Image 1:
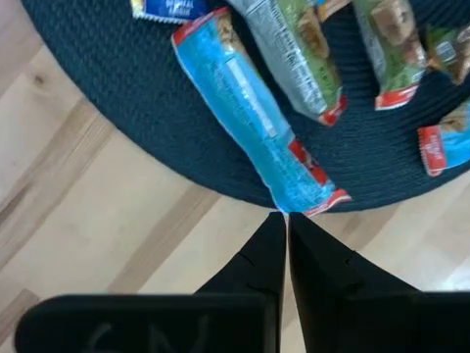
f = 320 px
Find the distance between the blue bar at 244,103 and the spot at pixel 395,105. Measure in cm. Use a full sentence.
Measured point to point, the blue bar at 244,103 and the spot at pixel 395,105 are 9.6 cm apart.
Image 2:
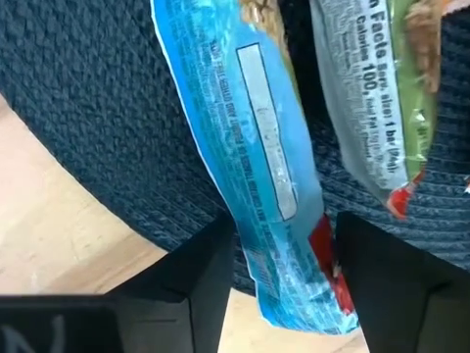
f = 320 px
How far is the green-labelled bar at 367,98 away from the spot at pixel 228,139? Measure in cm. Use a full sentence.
The vector from the green-labelled bar at 367,98 to the spot at pixel 228,139 has a length of 4.1 cm.
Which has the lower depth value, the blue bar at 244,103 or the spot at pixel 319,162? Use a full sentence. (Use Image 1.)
The nearer to the camera, of the blue bar at 244,103 and the spot at pixel 319,162, is the blue bar at 244,103.
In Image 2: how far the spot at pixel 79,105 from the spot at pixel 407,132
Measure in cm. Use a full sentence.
A string stretched from the spot at pixel 79,105 to the spot at pixel 407,132 would measure 9.8 cm.
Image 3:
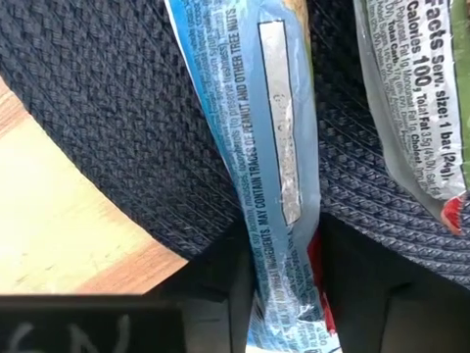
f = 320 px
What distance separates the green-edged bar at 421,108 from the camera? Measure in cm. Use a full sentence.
In camera coordinates, the green-edged bar at 421,108 has a depth of 7.4 cm.
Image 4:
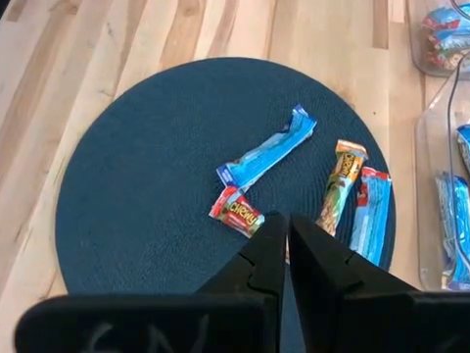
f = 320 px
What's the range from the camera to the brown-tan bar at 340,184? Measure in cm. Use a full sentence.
In this image, the depth of the brown-tan bar at 340,184 is roughly 33.4 cm.
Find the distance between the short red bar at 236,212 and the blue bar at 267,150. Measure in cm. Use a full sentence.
The distance from the short red bar at 236,212 to the blue bar at 267,150 is 7.7 cm.
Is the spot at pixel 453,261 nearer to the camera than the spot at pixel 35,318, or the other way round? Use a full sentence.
Depth-wise, of the spot at pixel 35,318 and the spot at pixel 453,261, the nearer is the spot at pixel 35,318.
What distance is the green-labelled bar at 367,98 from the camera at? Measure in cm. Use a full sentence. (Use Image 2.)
The camera is separated from the green-labelled bar at 367,98 by 8.5 cm.
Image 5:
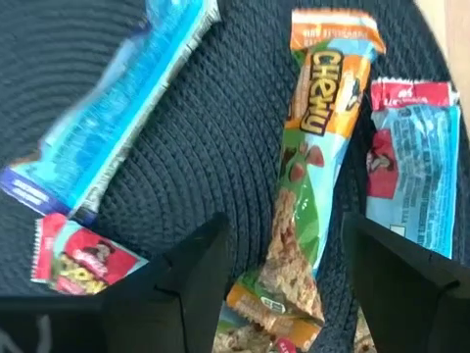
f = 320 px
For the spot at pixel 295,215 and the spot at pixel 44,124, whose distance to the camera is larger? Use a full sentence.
Between the spot at pixel 295,215 and the spot at pixel 44,124, the more distant from the lens is the spot at pixel 44,124.
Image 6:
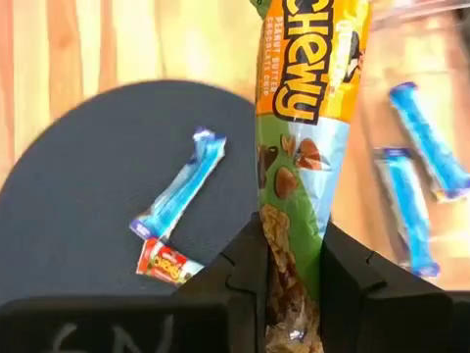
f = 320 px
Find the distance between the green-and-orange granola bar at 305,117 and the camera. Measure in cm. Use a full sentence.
Relative to the camera, the green-and-orange granola bar at 305,117 sits at a depth of 7.7 cm.
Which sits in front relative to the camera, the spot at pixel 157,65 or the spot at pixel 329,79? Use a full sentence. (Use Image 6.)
Comparing the spot at pixel 157,65 and the spot at pixel 329,79, the smaller distance from the camera belongs to the spot at pixel 329,79.
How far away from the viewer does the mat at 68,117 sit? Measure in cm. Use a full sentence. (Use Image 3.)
Along the camera's viewing axis, the mat at 68,117 is 9.5 cm out.
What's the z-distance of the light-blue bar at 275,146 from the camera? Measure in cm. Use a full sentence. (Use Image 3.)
The picture puts the light-blue bar at 275,146 at a depth of 7.7 cm.
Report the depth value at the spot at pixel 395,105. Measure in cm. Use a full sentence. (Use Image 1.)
In camera coordinates, the spot at pixel 395,105 has a depth of 18.8 cm.
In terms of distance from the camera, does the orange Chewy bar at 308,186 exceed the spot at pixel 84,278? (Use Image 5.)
no
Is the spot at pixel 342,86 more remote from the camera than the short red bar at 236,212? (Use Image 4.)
yes
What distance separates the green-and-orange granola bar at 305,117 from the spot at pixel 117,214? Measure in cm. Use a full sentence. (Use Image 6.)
The green-and-orange granola bar at 305,117 and the spot at pixel 117,214 are 32.1 cm apart.
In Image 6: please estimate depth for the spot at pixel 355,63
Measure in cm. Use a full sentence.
The camera's distance to the spot at pixel 355,63 comes out to 7.7 cm.
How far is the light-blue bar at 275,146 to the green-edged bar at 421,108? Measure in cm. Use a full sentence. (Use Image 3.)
The Euclidean distance from the light-blue bar at 275,146 to the green-edged bar at 421,108 measures 3.7 cm.
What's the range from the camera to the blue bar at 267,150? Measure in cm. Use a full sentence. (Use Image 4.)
Measured from the camera, the blue bar at 267,150 is 35.8 cm away.
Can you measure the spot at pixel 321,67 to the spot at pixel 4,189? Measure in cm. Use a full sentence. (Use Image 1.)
The distance of the spot at pixel 321,67 from the spot at pixel 4,189 is about 19.2 cm.
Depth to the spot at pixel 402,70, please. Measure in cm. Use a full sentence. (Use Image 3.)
The spot at pixel 402,70 lies at roughly 7.4 cm from the camera.
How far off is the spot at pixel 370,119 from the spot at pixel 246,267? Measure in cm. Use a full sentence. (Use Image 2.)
The actual distance between the spot at pixel 246,267 and the spot at pixel 370,119 is close to 7.1 cm.
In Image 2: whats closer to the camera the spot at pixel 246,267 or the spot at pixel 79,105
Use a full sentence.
When the spot at pixel 246,267 and the spot at pixel 79,105 are compared by distance to the camera, the closer is the spot at pixel 79,105.
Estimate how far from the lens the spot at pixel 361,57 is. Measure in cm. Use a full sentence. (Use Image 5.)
Relative to the camera, the spot at pixel 361,57 sits at a depth of 11.4 cm.
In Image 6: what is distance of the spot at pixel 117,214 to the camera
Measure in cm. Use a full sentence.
The estimated depth of the spot at pixel 117,214 from the camera is 35.8 cm.
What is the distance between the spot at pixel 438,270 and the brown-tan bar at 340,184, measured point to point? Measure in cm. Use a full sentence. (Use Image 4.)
The straight-line distance between the spot at pixel 438,270 and the brown-tan bar at 340,184 is 14.2 cm.
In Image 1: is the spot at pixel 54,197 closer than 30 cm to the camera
yes
